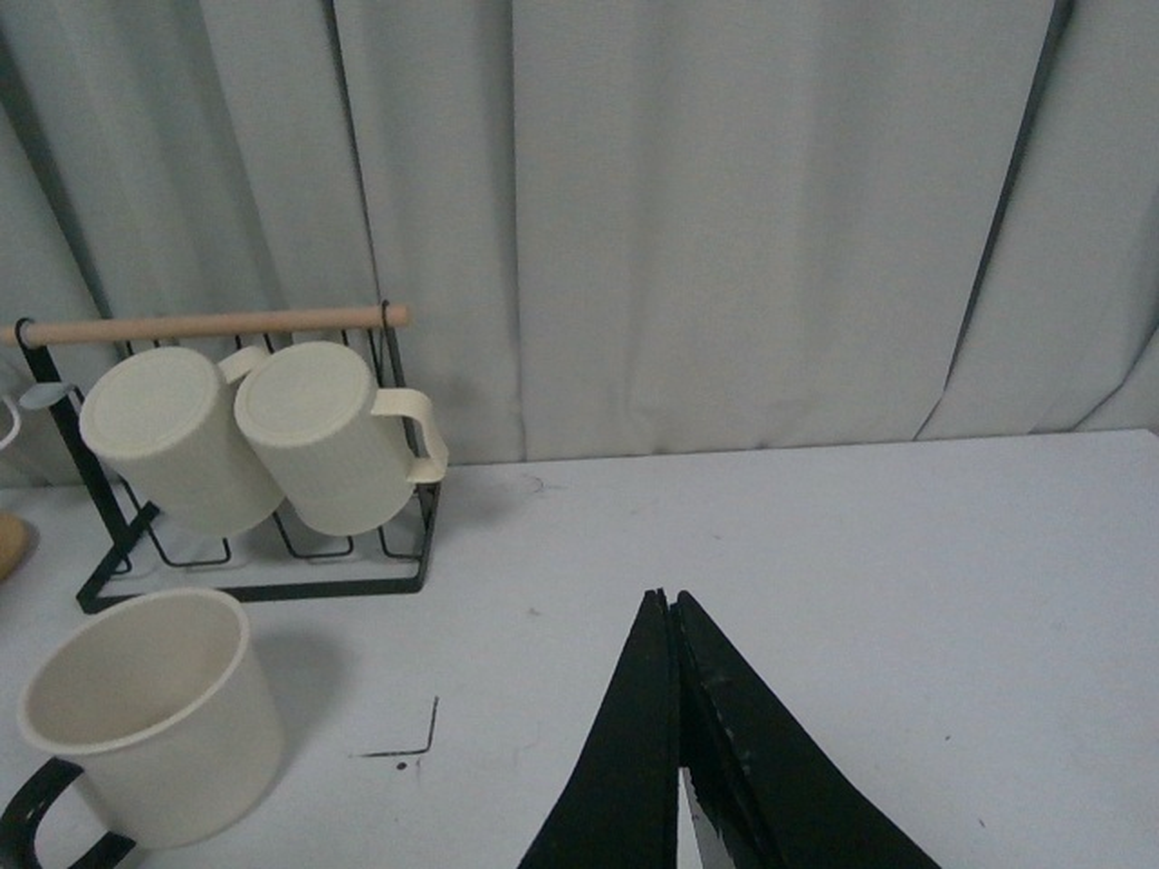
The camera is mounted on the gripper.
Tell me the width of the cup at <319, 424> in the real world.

3.3 inches

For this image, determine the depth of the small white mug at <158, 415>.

14.8 inches

